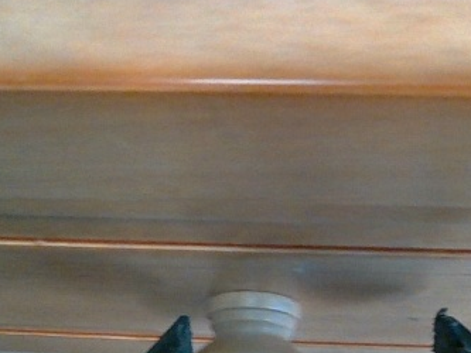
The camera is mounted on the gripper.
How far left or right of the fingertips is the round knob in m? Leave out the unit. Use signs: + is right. -0.009
